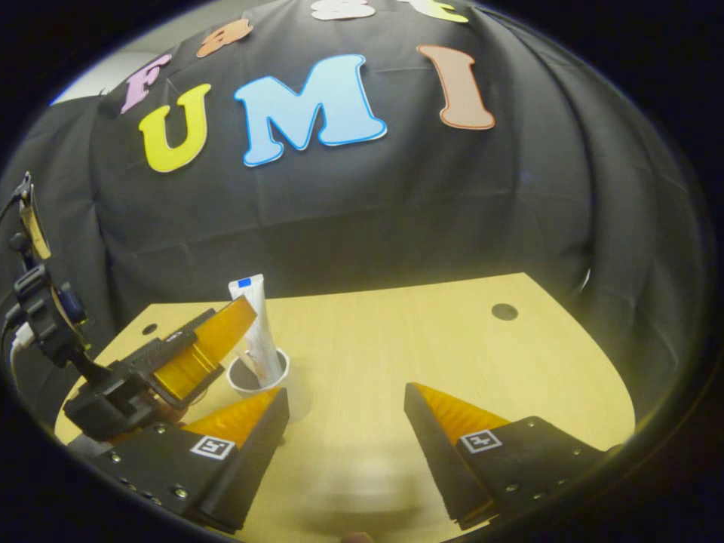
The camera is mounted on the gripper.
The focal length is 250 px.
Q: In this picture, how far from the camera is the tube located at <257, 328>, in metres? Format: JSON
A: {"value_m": 0.234}
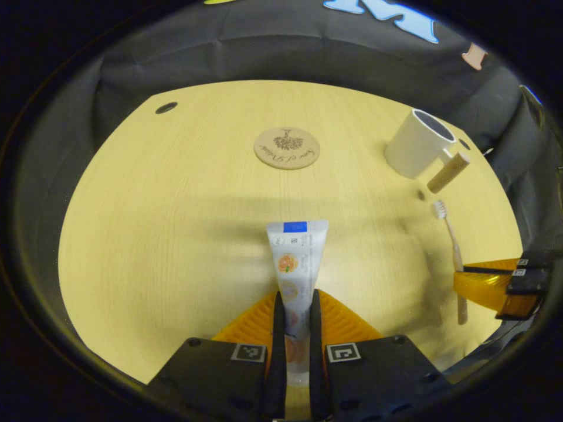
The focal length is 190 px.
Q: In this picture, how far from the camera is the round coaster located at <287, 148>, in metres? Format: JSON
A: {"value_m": 0.281}
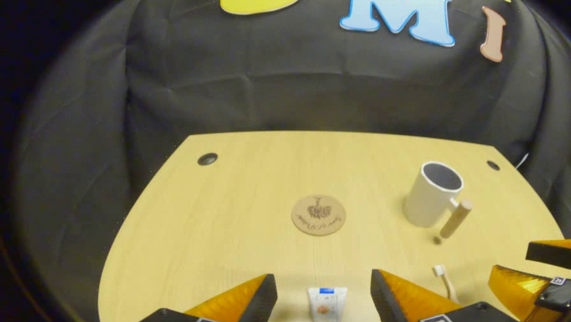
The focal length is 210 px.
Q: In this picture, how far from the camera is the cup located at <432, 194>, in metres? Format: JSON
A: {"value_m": 0.261}
